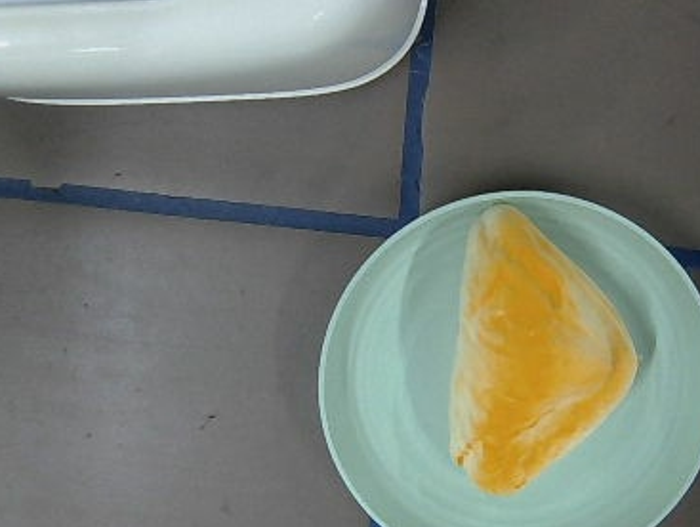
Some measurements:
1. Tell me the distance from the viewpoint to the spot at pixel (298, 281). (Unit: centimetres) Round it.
I'd estimate 46 cm.
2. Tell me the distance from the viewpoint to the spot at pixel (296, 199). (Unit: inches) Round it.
Estimated at 18 in.
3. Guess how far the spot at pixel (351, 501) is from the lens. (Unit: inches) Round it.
The camera is 19 in from the spot at pixel (351, 501).
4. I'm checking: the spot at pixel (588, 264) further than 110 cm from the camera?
nope
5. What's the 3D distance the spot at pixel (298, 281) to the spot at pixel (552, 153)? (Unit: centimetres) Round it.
Around 14 cm.
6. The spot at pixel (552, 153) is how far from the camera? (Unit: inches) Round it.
It's about 17 in away.
